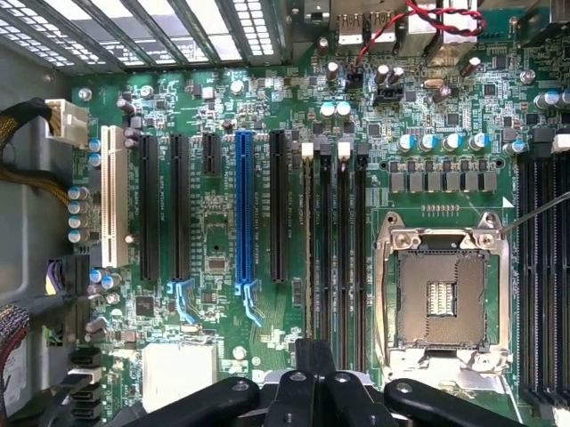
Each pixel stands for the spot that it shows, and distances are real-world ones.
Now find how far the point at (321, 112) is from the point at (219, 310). ~0.136m
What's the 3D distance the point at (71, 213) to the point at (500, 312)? ~0.267m
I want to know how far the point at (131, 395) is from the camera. ~0.225m
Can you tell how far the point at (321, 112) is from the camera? ~0.206m
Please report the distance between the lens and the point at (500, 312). ~0.203m
